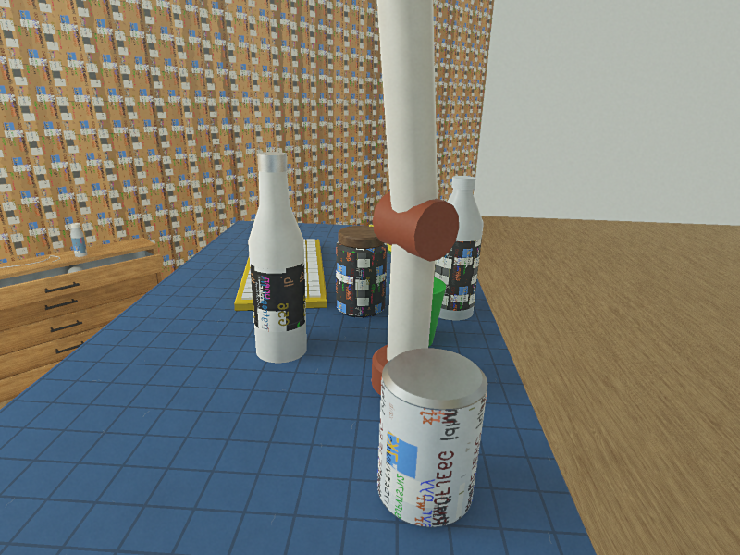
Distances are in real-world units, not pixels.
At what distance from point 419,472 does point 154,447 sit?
240 millimetres

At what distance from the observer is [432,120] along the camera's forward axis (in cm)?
38.9

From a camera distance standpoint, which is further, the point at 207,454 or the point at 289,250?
the point at 289,250

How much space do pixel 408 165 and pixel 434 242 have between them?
0.073 meters

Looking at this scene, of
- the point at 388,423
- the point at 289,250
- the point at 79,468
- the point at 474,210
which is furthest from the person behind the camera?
the point at 474,210

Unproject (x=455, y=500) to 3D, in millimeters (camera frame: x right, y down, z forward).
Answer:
(60, 158, 333)

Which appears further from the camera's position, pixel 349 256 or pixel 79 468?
pixel 349 256

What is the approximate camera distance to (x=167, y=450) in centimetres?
40.8

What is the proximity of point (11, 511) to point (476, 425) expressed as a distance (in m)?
0.343

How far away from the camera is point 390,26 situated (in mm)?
356

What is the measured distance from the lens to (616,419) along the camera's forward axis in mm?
1930

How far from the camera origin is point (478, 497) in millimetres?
369

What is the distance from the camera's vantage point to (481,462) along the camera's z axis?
40.3 centimetres

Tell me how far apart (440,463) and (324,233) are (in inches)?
30.45

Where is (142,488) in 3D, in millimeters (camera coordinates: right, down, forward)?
(-177, 165, 368)

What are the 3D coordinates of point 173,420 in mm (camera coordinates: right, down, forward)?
(-185, 135, 445)

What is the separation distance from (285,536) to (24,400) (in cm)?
31.8

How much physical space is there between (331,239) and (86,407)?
24.20 inches

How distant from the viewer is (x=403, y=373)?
1.083 feet

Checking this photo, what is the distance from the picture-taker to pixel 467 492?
340 millimetres

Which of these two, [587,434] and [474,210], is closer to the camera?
[474,210]

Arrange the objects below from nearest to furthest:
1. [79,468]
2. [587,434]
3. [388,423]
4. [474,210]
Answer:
1. [388,423]
2. [79,468]
3. [474,210]
4. [587,434]

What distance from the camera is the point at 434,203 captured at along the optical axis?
407mm
